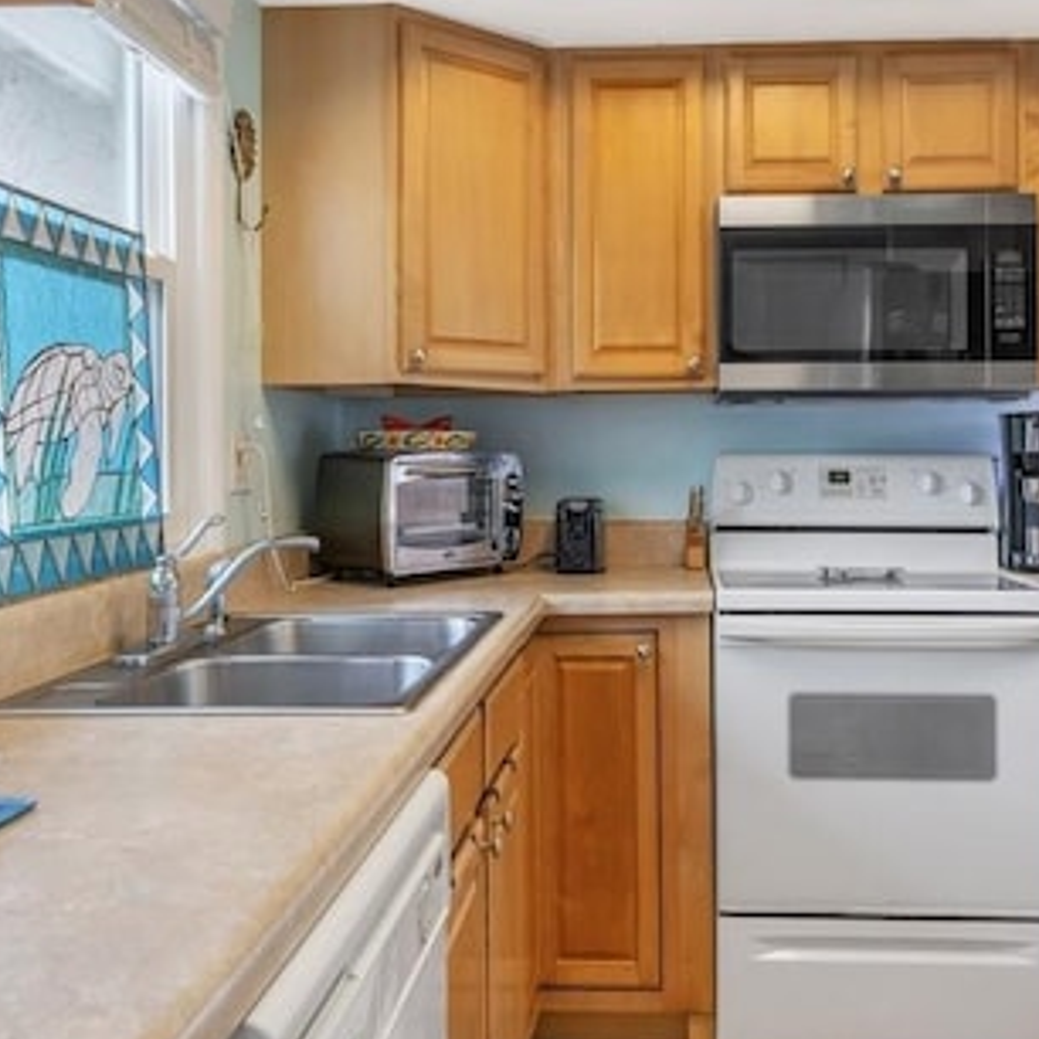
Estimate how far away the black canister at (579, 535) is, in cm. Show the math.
Edges: (580, 496), (580, 575)
True size ≈ 18.4 cm
Apparent size = 575 − 496 = 79 px
Focal length ≈ 1130 px
Distance from the camera = focal length × true size / apparent size = 1130 × 18.4 / 79 = 263.2 cm
